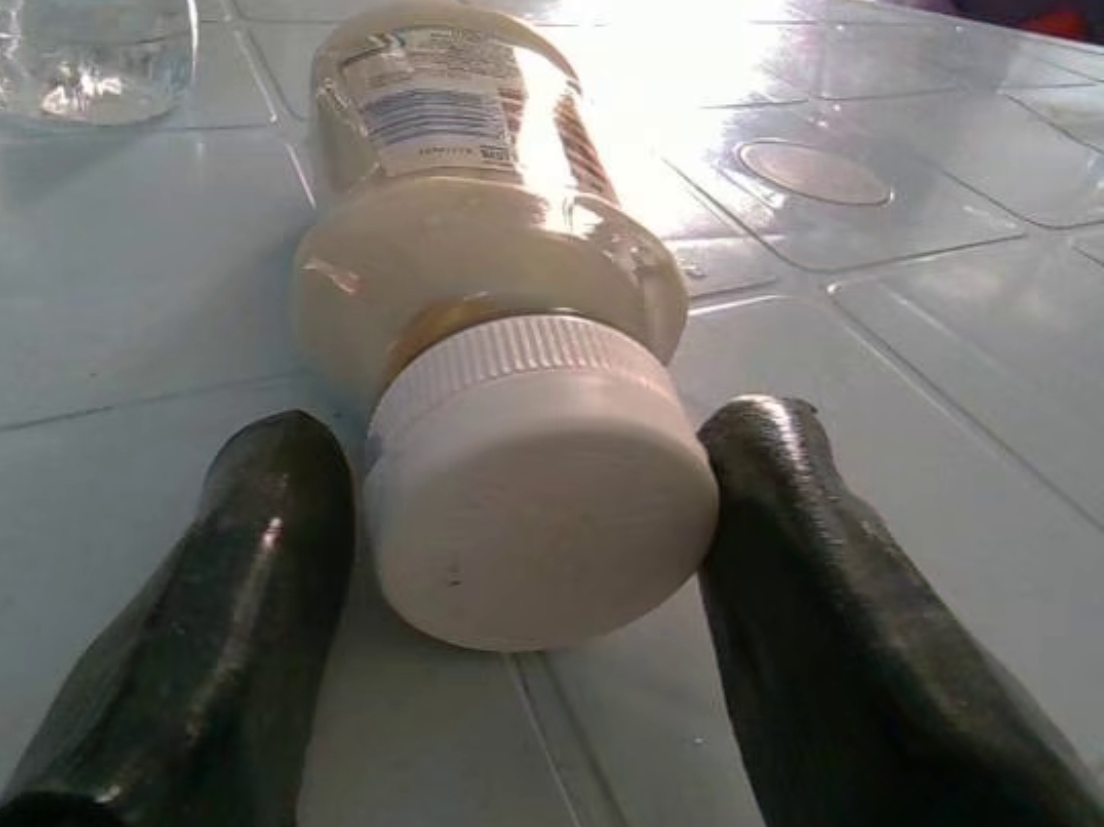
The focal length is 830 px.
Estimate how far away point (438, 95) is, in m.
0.135
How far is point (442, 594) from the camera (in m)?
0.093
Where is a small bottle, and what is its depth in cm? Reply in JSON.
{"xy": [481, 296], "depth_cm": 9.8}
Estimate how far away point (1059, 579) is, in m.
0.125
